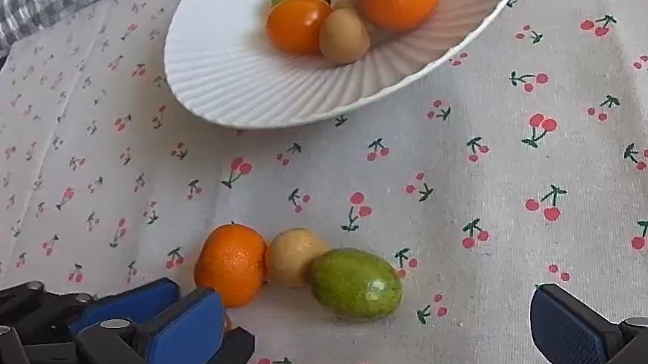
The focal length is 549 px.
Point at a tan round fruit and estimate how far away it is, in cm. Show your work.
Pixel: (294, 255)
Endpoints: (273, 283), (309, 230)
Span in the image = √((309 − 273)² + (283 − 230)²) = 64 px
True span ≈ 2.6 cm
Depth = focal length × true span ÷ span in the image = 549 × 2.6 ÷ 64 = 22.3 cm
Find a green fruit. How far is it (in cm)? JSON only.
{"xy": [356, 283], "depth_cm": 19.9}
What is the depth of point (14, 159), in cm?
38.8
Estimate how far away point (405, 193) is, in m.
0.236
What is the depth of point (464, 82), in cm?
25.7
